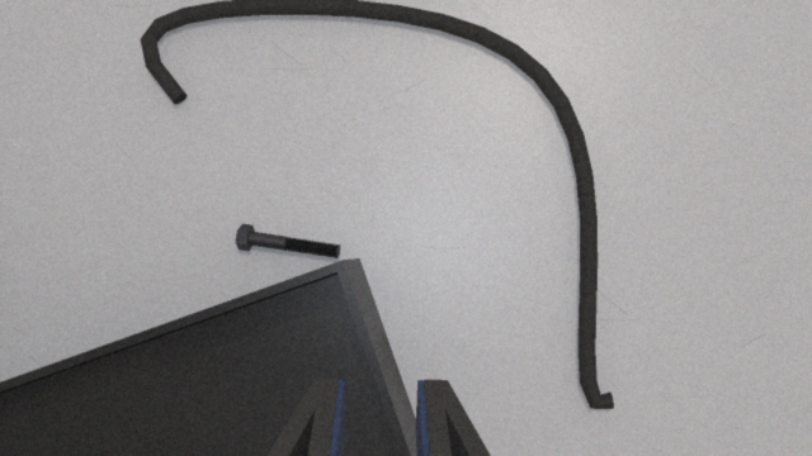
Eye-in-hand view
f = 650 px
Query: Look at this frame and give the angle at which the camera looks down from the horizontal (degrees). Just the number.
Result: 85
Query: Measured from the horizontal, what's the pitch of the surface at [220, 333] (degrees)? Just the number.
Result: 0
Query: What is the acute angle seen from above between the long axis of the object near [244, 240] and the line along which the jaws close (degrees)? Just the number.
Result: 8
